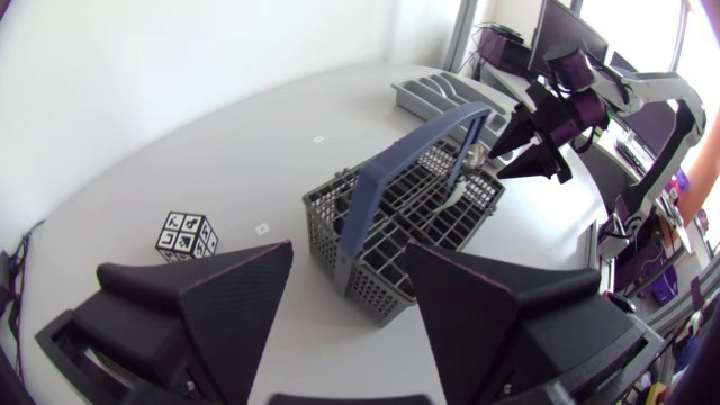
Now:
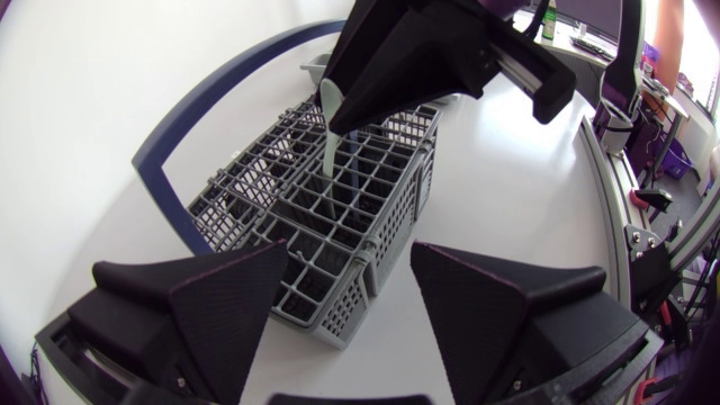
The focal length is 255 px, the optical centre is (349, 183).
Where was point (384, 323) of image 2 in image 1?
[413, 316]
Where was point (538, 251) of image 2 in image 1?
hidden
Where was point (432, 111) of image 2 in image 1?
[499, 186]
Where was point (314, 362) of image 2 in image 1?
[356, 331]
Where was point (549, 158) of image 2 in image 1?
[555, 240]
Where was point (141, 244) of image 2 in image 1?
[204, 185]
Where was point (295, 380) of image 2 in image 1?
[336, 342]
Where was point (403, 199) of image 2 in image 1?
[467, 238]
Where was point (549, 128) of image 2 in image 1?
[565, 218]
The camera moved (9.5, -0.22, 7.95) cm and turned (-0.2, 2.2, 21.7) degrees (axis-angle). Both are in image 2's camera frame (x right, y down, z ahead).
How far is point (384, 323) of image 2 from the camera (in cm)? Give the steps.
In image 1: (413, 316)
Lens distortion: too large to triangulate
Depth by eye ≈ 21.1 cm
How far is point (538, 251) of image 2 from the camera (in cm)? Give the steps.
In image 1: hidden, so can't triangulate
Depth by eye ≈ 22.6 cm
